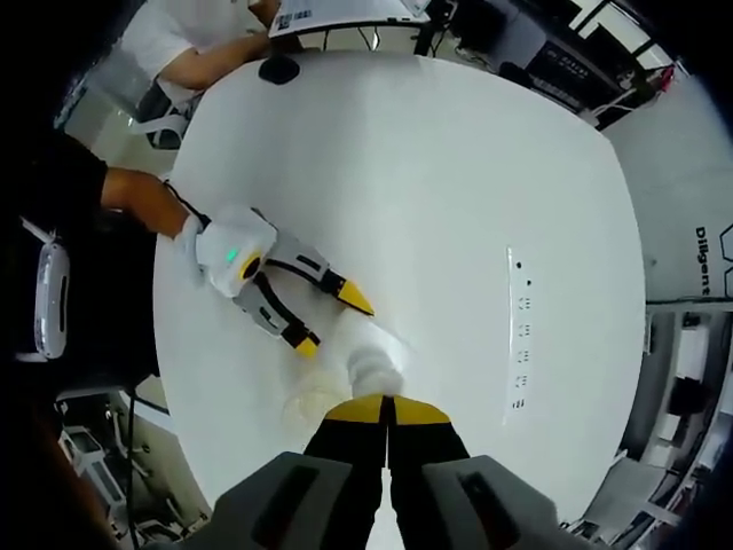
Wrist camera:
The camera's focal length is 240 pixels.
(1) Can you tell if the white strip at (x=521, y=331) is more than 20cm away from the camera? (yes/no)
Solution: Yes.
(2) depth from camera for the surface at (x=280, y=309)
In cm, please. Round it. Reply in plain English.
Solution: The z-distance from the camera to the surface at (x=280, y=309) is 23cm.
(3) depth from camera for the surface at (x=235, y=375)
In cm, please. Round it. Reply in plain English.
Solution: From the lens, the surface at (x=235, y=375) is about 27cm away.
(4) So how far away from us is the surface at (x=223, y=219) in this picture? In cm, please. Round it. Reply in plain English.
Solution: The surface at (x=223, y=219) sits 17cm from the camera.
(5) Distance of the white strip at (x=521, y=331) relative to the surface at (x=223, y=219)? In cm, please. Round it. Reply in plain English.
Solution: Straight-line distance, the surface at (x=223, y=219) to the white strip at (x=521, y=331): 40cm.
